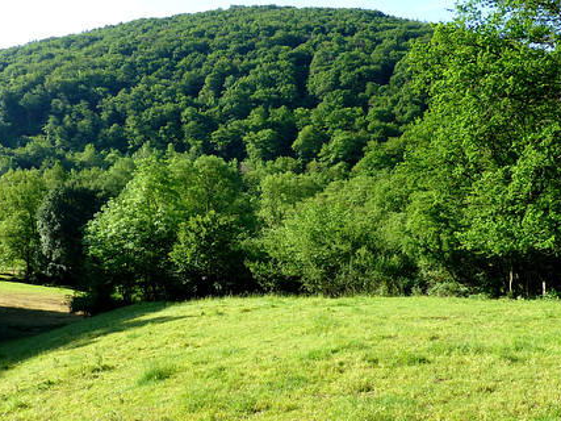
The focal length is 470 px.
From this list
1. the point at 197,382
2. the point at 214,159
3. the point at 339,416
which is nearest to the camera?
the point at 339,416

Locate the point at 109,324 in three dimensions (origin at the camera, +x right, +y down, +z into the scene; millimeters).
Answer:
(-7888, 5268, 21451)

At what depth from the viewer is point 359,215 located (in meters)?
38.0

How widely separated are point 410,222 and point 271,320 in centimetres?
1455

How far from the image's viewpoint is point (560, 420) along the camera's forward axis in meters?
6.82

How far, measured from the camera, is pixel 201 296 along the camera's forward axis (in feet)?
102

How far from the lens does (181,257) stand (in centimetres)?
3151

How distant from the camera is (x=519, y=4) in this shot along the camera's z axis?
70.2ft

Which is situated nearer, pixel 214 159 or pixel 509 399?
pixel 509 399

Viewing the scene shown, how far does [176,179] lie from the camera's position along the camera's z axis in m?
52.6

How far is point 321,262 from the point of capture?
3121cm

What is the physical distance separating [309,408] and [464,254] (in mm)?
23853

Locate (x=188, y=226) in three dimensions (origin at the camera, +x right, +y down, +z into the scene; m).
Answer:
(-6.44, 1.21, 33.13)

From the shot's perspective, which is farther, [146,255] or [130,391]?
[146,255]

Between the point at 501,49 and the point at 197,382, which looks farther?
the point at 501,49

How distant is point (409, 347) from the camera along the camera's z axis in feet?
37.3

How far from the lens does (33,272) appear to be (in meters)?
60.6

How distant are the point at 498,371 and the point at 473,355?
1.24m

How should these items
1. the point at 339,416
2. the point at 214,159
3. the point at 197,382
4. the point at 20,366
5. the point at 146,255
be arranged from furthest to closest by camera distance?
the point at 214,159 > the point at 146,255 > the point at 20,366 > the point at 197,382 > the point at 339,416

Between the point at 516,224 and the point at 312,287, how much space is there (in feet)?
44.2

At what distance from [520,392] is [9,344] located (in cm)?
2282

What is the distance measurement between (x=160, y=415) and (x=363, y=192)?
50.1m

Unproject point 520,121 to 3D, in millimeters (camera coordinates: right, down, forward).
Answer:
(11844, -4308, 23752)
